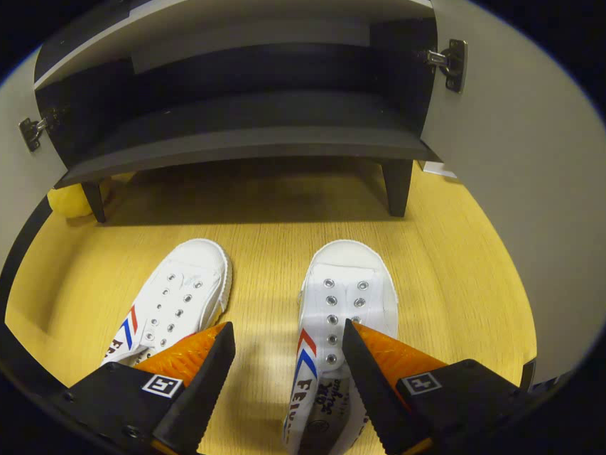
### Which is further into the scene, pixel 388,73 or pixel 475,206?
pixel 475,206

### How far is pixel 151,143 to the table at 258,242?
roughly 191 mm

### Estimate depth: the table at 258,242.
roughly 269 mm

### i need the depth for pixel 249,228
roughly 283 mm

### From where this photo was taken, how far away is pixel 276,344?
roughly 190 mm

### how much deeper in the frame is pixel 151,143 than pixel 246,372
roughly 35 mm

### Length of the straight line joining pixel 475,206 and pixel 388,73?
roughly 287 mm

